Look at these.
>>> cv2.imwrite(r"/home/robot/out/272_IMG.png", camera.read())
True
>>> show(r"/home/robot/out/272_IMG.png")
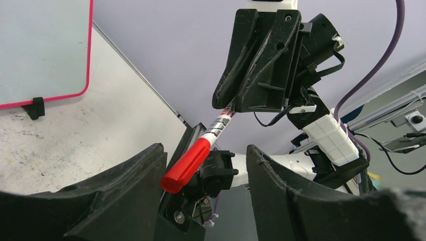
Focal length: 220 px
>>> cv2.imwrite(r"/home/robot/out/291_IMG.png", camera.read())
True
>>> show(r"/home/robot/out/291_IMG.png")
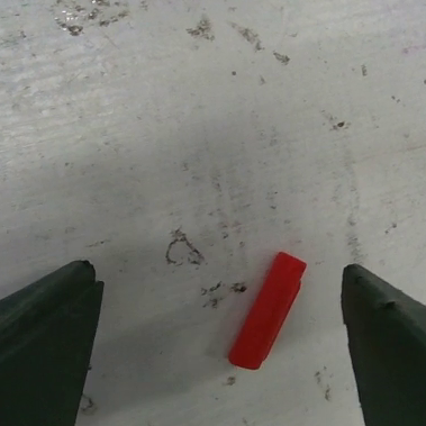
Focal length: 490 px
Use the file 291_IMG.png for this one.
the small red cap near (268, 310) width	13 mm
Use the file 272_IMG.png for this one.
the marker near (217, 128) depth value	156 mm
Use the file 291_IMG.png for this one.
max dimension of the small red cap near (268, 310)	43 mm
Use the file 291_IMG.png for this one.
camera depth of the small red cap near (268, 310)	173 mm
